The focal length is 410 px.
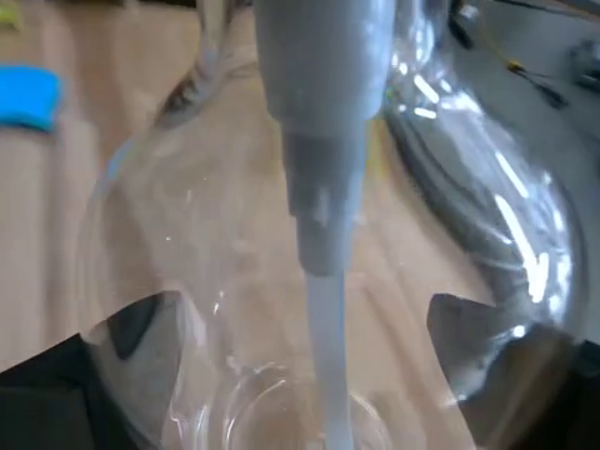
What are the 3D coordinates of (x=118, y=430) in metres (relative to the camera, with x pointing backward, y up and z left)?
(-0.066, -0.035, 0.031)

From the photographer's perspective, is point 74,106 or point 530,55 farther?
point 530,55

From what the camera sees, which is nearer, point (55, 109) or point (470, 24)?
point (55, 109)

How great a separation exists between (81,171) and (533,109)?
292.1 cm

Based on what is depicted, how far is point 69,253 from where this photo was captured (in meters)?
0.298

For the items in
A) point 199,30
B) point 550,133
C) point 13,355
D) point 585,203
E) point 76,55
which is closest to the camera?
point 13,355

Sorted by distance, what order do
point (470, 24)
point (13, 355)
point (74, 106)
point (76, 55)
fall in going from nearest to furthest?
point (13, 355), point (74, 106), point (76, 55), point (470, 24)

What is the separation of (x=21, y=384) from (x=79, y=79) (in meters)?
0.428

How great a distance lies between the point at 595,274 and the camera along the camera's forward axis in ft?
6.352

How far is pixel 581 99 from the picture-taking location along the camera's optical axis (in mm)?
2960

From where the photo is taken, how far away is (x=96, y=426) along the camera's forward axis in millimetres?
59

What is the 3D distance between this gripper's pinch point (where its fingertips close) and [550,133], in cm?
292.2

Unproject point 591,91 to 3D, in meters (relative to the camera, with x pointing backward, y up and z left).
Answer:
(-3.106, 0.987, -2.155)

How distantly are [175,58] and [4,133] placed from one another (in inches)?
8.24

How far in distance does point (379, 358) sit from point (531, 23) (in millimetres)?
4126

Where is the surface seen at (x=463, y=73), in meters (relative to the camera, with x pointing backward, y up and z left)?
(-2.594, 0.955, -1.020)

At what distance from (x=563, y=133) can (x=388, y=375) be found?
9.323 ft

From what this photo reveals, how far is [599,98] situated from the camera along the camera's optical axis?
10.074 ft

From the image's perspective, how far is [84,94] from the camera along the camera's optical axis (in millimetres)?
389

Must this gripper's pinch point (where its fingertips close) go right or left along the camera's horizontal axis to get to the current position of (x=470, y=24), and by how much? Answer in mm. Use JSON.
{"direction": "right", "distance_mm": 1266}

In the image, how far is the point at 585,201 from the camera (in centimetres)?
224.9

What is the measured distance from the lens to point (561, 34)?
3.600 m

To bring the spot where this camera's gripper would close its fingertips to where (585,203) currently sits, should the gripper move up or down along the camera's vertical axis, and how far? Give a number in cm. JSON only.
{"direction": "up", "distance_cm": 13.5}

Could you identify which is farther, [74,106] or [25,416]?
[74,106]

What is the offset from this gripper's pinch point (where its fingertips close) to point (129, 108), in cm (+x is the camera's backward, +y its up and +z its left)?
(-29.0, 13.8, 17.8)

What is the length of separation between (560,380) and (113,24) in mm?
544

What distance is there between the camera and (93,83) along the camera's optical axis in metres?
0.402
